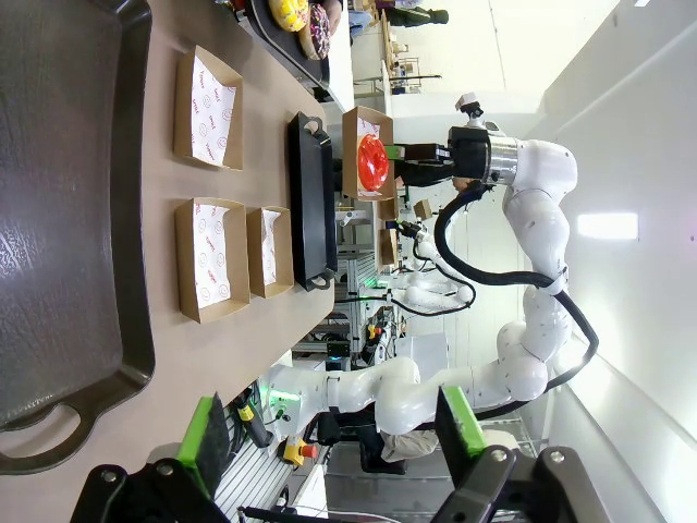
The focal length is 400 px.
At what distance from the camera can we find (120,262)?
0.321m

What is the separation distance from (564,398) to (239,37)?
3.970 m

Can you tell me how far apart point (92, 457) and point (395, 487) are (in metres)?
4.177

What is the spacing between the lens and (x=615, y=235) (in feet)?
8.213

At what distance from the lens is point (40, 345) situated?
230 mm

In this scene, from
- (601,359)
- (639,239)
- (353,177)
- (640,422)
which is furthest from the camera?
(601,359)

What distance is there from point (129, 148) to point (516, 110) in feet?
14.433

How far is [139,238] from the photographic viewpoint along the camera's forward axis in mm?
324

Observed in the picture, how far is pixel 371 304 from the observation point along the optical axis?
2.648 metres

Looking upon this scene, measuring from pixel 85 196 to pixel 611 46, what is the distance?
3383mm

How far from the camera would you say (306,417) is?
3.310ft

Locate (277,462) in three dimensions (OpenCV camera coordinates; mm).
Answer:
(-198, 550, 1003)

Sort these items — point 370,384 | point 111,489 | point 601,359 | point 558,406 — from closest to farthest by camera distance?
point 111,489
point 370,384
point 601,359
point 558,406

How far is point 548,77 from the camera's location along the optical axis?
11.836ft

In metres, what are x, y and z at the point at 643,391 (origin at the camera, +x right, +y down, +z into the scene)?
(1.958, 0.829, 1.993)

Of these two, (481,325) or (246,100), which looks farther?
(481,325)

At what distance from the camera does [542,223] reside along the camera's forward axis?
1.954 feet

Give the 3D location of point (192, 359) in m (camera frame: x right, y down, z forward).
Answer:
(-0.189, 0.112, 0.445)

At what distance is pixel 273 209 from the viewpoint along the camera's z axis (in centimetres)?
66.4

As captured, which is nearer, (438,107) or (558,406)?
(558,406)

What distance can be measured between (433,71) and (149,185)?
171.84 inches

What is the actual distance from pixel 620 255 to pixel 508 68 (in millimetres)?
2492

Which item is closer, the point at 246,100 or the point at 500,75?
the point at 246,100
